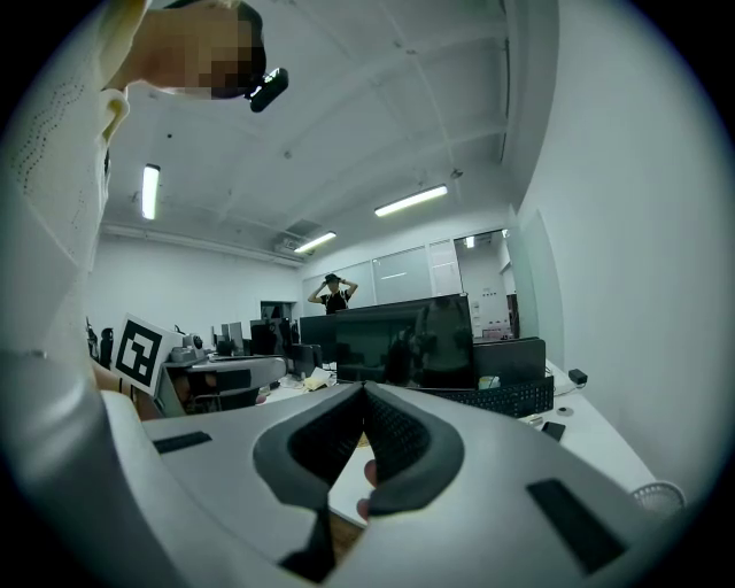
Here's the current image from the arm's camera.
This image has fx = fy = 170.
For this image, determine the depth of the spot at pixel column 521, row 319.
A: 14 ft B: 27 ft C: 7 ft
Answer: C
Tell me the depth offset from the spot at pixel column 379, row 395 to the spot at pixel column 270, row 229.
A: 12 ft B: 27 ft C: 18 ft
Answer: A
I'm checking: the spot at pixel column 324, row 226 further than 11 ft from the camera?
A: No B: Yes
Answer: B
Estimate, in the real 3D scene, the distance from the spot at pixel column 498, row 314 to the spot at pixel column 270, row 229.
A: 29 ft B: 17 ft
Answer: B
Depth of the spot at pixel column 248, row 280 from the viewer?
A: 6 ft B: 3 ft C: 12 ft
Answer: C
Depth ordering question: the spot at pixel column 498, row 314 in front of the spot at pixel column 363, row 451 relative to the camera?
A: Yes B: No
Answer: B
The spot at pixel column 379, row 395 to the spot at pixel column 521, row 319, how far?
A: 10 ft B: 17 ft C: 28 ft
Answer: A
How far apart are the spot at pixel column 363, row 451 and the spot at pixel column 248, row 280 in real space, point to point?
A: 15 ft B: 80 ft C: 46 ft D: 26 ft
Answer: A
